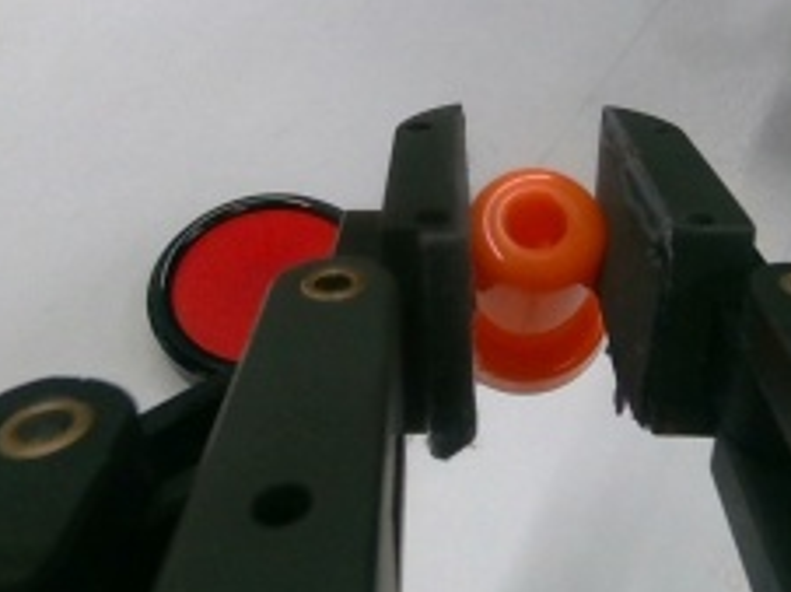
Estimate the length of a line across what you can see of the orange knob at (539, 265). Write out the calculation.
Physical size ≈ 3.2 cm
Edge pixels: (539, 169), (539, 390)
Size in pixels = 390 − 169 = 221 px
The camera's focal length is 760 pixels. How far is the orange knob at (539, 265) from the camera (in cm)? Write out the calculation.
Depth = focal length × physical size / size in pixels = 760 × 3.2 / 221 = 11.0 cm
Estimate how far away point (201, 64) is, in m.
0.297
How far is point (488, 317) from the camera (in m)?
0.106
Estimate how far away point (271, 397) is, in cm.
6.1
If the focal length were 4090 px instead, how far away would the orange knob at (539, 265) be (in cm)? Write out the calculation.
Depth = focal length × physical size / size in pixels = 4090 × 3.2 / 221 = 59.2 cm
